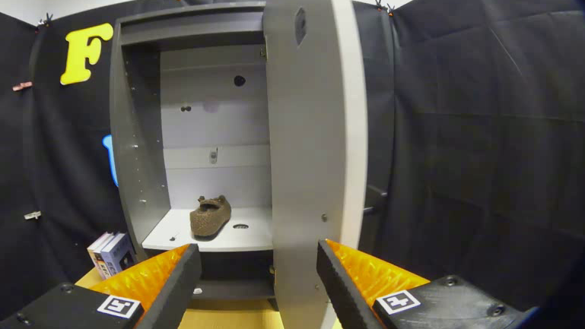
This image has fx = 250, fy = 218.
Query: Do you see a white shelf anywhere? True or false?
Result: true
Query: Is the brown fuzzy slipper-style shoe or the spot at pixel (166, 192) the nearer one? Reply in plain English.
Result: That's the brown fuzzy slipper-style shoe.
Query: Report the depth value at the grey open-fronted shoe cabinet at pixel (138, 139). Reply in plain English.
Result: Looks like 52.8 cm.
